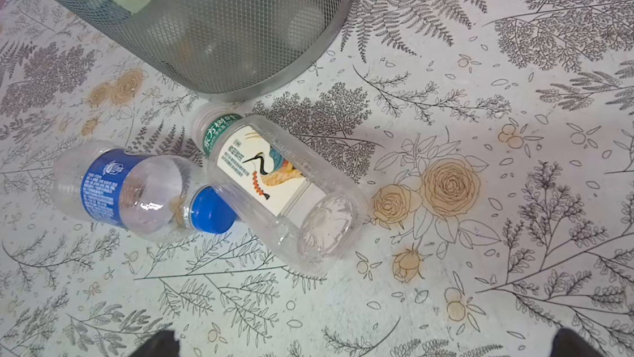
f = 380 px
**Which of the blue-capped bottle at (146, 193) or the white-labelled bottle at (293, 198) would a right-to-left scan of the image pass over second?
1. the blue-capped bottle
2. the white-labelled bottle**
1

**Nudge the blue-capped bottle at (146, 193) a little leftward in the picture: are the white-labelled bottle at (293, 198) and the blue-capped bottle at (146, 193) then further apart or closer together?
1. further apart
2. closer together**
1

